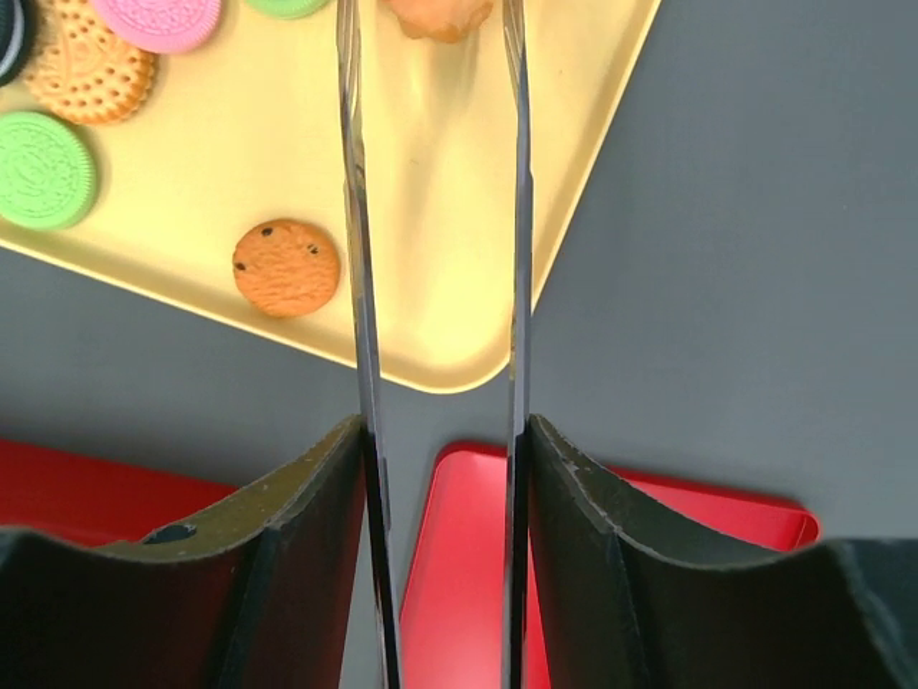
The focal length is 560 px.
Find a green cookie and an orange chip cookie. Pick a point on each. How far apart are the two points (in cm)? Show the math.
Green cookie: at (43, 171), depth ≈ 21.4 cm
Orange chip cookie: at (289, 267), depth ≈ 23.1 cm
Gap across the image ≈ 9.7 cm
Depth gap = 23.1 − 21.4 = 1.7 cm
Total distance = √(gap across the image² + depth gap²) = √(9.7² + 1.7²) = 9.8 cm
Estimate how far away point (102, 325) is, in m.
0.239
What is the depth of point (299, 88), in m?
0.221
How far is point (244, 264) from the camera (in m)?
0.230
